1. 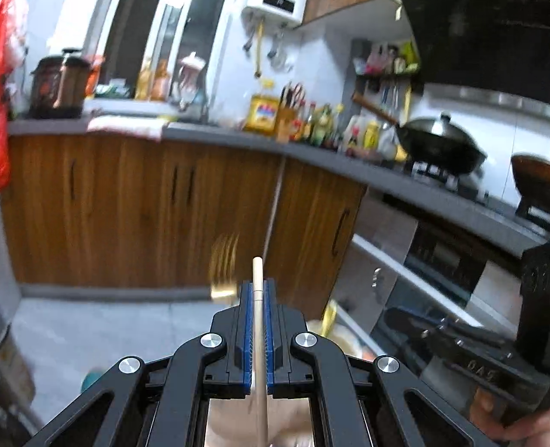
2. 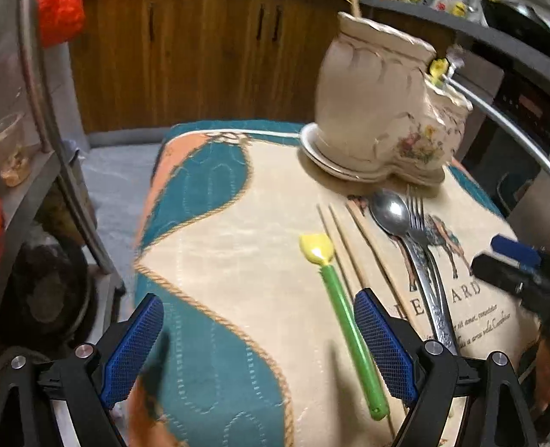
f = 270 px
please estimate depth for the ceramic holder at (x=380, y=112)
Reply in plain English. 0.6 feet or so.
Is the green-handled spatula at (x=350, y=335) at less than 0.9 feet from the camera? yes
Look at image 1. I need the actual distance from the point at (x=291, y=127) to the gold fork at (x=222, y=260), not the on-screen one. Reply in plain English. Roughly 2.6 feet.
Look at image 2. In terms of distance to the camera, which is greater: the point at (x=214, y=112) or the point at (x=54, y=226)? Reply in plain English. The point at (x=214, y=112).
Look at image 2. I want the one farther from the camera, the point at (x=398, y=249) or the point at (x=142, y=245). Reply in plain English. It would be the point at (x=398, y=249).
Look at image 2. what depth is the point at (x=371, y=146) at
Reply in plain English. It's about 0.7 feet away.
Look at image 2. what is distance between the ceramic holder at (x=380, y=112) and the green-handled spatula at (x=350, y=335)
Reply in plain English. approx 0.5 feet
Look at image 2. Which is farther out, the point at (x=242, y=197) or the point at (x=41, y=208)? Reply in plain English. The point at (x=41, y=208) sits farther back.
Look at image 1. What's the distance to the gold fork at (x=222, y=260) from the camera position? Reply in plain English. Roughly 3.8 feet from the viewpoint.
